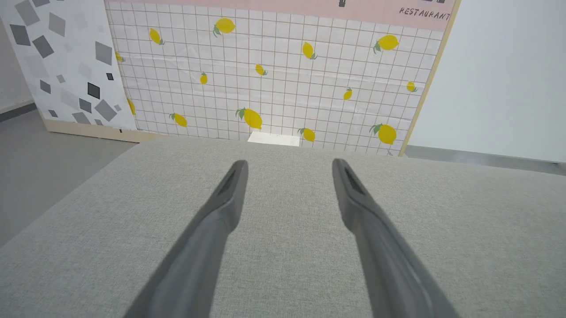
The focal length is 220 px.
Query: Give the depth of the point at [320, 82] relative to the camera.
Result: 0.855 m
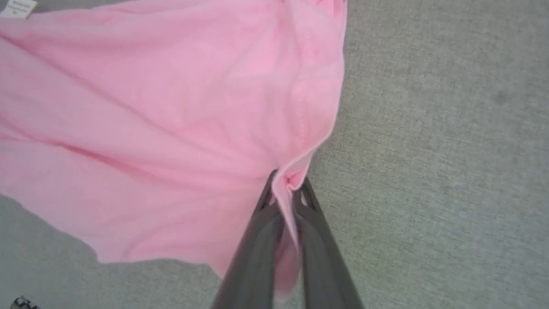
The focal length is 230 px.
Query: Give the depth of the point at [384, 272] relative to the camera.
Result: 0.119 m
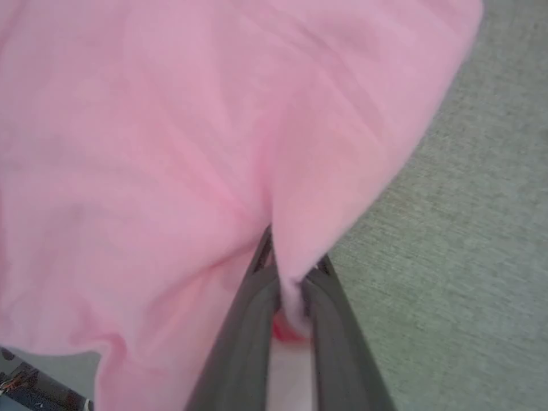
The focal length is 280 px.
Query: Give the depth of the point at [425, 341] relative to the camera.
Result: 0.095 m
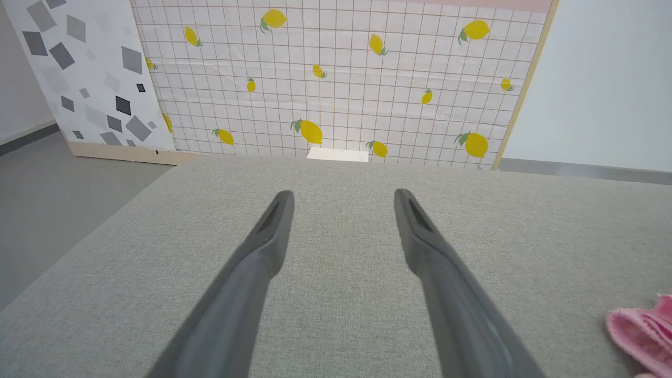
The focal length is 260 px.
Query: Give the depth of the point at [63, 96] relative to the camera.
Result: 0.981 m
